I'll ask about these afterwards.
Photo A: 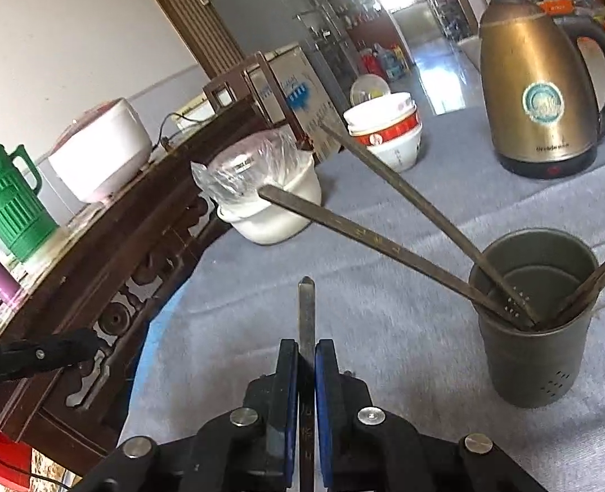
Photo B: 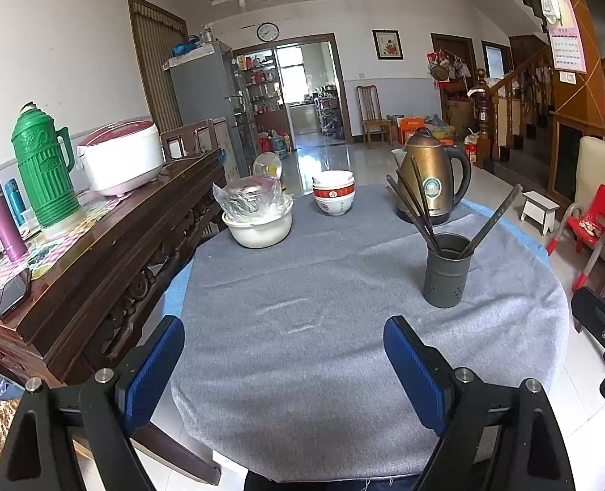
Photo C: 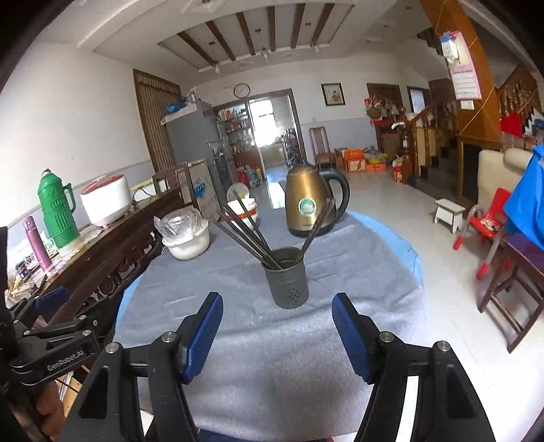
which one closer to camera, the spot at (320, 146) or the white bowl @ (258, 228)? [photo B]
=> the white bowl @ (258, 228)
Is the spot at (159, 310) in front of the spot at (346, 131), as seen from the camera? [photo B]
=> yep
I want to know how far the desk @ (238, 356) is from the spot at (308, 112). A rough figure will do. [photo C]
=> approx. 4.86 m
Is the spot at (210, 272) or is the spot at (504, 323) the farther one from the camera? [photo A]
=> the spot at (210, 272)
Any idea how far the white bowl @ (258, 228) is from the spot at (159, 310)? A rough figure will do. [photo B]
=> approx. 0.29 m
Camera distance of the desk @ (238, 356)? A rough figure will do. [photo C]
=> approx. 0.32 m
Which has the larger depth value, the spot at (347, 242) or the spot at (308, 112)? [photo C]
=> the spot at (308, 112)
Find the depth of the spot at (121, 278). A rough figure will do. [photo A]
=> approx. 0.54 m
